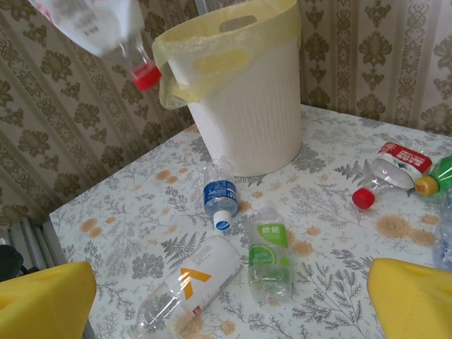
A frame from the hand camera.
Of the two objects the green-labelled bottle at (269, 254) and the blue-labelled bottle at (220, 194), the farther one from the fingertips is the blue-labelled bottle.
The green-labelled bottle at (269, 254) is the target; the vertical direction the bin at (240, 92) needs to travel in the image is down.
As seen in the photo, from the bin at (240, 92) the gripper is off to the left.
